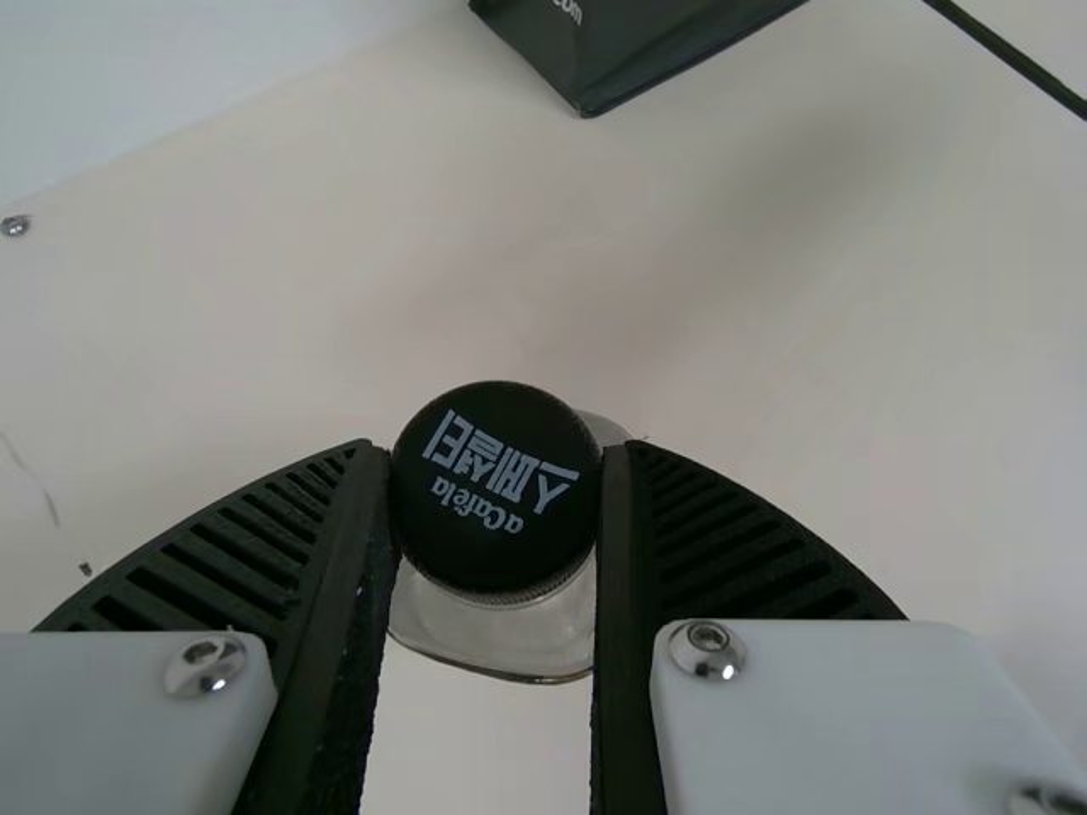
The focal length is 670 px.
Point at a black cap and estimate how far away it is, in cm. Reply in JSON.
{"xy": [496, 462], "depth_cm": 11.7}
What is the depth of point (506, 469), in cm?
11.7
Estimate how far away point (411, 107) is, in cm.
41.8
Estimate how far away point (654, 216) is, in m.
0.393
